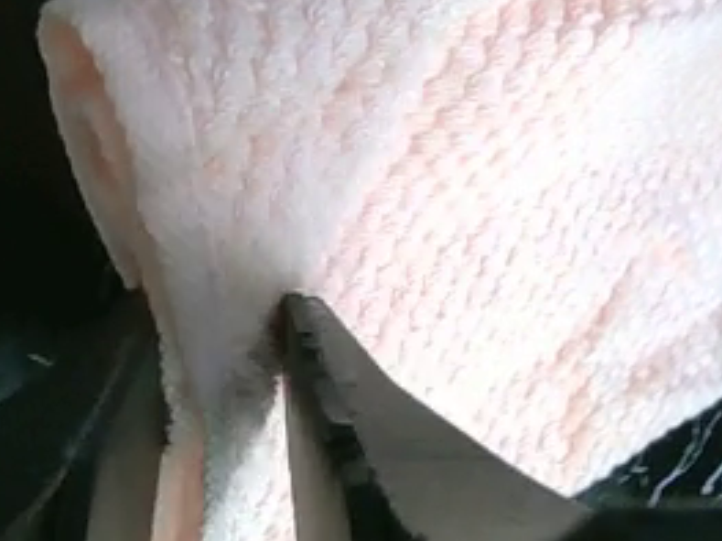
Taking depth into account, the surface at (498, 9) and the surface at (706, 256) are 3.4 inches apart.
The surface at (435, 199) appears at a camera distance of 6.1 inches.
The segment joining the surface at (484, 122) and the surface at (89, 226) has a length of 2.2 inches.
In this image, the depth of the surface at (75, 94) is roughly 4.6 inches.
